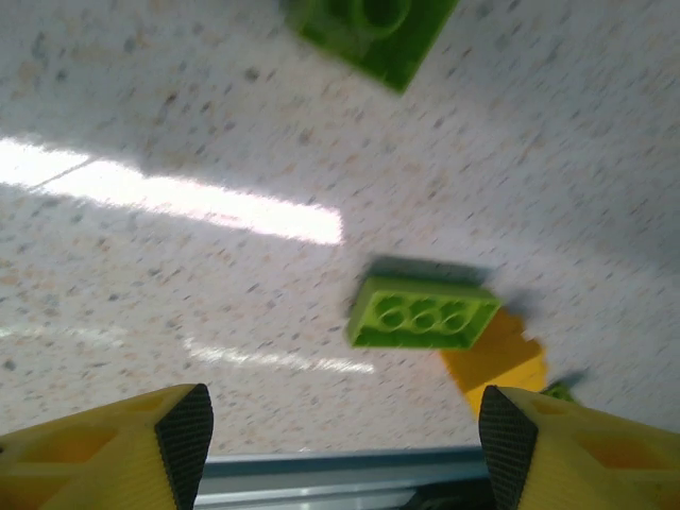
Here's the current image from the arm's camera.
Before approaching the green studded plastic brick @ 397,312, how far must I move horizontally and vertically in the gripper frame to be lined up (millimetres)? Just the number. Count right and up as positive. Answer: [22, -30]
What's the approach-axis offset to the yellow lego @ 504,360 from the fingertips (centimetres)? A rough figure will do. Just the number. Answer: 8
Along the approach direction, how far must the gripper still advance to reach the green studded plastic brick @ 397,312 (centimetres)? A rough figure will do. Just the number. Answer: 8
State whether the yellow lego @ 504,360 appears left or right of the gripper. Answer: right
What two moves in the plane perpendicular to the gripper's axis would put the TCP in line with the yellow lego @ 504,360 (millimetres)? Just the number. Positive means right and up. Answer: [72, -56]
